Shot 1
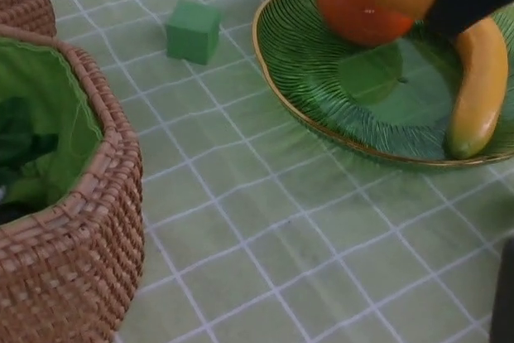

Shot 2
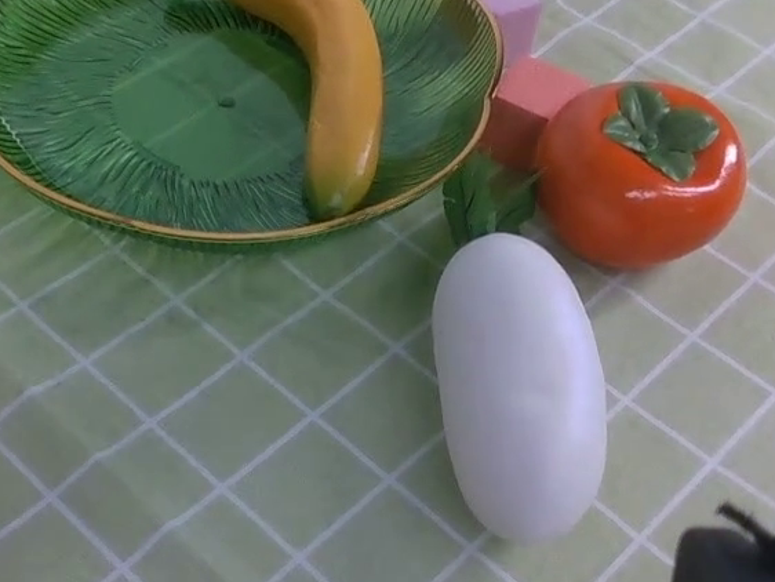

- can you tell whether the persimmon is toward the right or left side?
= right
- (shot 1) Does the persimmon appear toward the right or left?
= right
